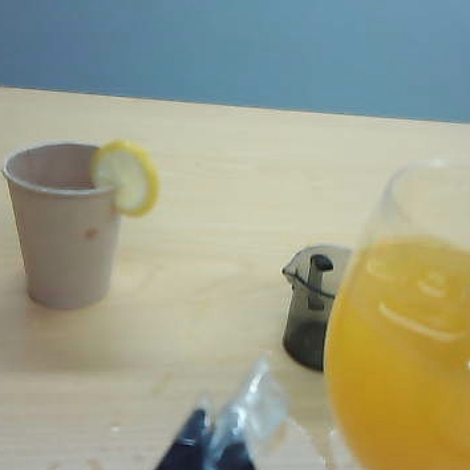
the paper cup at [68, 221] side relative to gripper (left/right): left
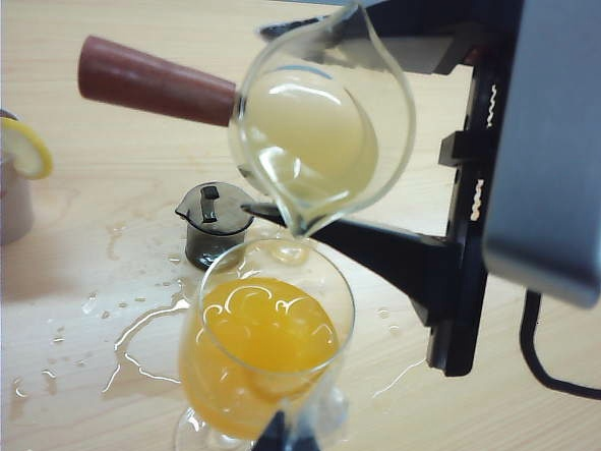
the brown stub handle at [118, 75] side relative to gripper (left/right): left
